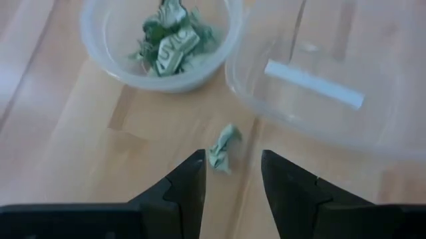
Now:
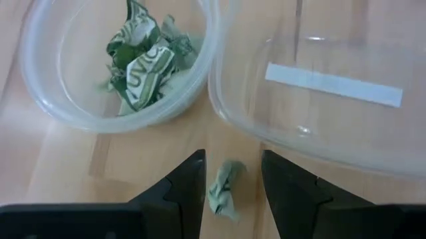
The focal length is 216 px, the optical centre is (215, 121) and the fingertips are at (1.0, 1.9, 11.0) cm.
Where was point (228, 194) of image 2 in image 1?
[225, 153]
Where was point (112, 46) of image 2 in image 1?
[149, 24]
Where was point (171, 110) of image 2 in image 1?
[188, 84]
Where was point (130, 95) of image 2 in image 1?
[159, 65]
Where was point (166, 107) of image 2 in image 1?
[185, 81]
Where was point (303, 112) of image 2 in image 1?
[291, 102]
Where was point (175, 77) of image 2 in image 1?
[195, 58]
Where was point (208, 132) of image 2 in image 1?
[214, 107]
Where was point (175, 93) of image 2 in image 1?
[194, 70]
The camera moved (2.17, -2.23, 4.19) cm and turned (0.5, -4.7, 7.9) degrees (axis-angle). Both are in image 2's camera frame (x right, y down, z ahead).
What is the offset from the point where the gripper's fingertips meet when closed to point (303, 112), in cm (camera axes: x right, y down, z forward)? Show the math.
In image 1: (291, 102)
Lens distortion: small
With the camera's turn undone = (291, 102) rotated by (-0.5, 4.7, -7.9) degrees = (308, 91)
Parallax in y = 91 - 112 = -21 px
Pixels from centre = 91 - 121 = -30 px
Depth = (focal length * move down - pixels from centre * move ahead) / parallax = (216 * (-2.23) - (-30) * 4.19) / (-21) = (-481.68 - (-125.7)) / (-21) = -355.98 / (-21) = 17.0 cm
Right of the camera = (x - centre x) * depth / focal length = (303 - 215) * 17.0 / 216 = 6.9 cm
Down from the camera = (y - centre y) * depth / focal length = (112 - 121) * 17.0 / 216 = -0.7 cm
From the fingertips = (right, down, depth) - fingertips = (6.9, -0.7, 17.0) - (1.0, 1.9, 11.0) = (5.9, -2.6, 6.0) cm
Between the fingers? no
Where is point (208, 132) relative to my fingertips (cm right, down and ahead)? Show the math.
In image 1: (214, 107)
Lens distortion: small
With the camera's turn undone = (214, 107) rotated by (-0.5, 4.7, -7.9) degrees = (230, 108)
Parallax in y = 108 - 132 = -24 px
Pixels from centre = 108 - 121 = -13 px
Depth = (focal length * move down - pixels from centre * move ahead) / parallax = (216 * (-2.23) - (-13) * 4.19) / (-24) = (-481.68 - (-54.47)) / (-24) = -427.21 / (-24) = 17.8 cm
Right of the camera = (x - centre x) * depth / focal length = (208 - 215) * 17.8 / 216 = -0.6 cm
Down from the camera = (y - centre y) * depth / focal length = (132 - 121) * 17.8 / 216 = 0.9 cm
From the fingertips = (right, down, depth) - fingertips = (-0.6, 0.9, 17.8) - (1.0, 1.9, 11.0) = (-1.6, -1.0, 6.8) cm
Between the fingers? no
